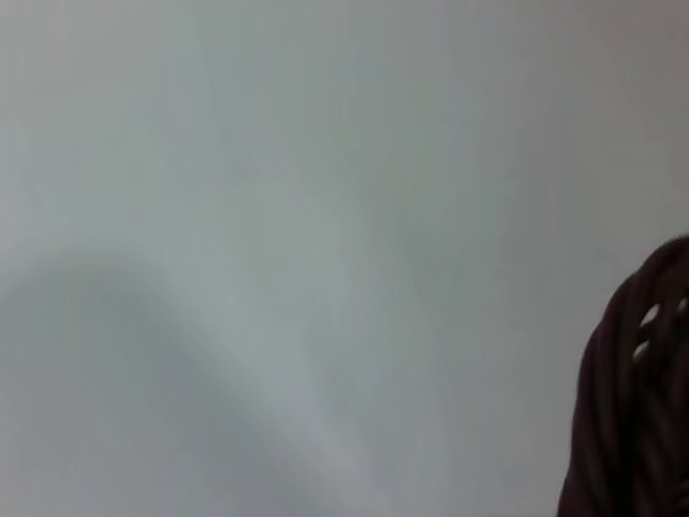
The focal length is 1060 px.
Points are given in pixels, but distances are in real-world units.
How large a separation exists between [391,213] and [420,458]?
63 millimetres

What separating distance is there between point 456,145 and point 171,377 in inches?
3.81

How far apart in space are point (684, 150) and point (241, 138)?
0.370 ft

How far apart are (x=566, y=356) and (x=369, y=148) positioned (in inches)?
2.85

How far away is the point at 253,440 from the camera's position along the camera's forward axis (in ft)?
0.916

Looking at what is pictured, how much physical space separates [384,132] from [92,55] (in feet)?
0.274

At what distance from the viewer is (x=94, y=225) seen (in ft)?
0.938

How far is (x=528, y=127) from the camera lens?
0.276 m

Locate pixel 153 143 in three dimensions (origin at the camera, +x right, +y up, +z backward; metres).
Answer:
(-0.052, 0.031, -0.285)

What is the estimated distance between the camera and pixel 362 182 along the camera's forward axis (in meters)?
0.279

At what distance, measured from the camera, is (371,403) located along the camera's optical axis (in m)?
0.277

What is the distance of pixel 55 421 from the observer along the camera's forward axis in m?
0.284

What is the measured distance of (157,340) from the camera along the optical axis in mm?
283

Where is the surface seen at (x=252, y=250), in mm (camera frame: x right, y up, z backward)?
(-24, 2, -281)

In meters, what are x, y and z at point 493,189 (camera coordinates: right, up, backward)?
(0.038, 0.018, -0.276)

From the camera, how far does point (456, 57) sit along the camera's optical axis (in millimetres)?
278

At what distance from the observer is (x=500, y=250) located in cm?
27.5

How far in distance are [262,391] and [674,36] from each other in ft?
0.454
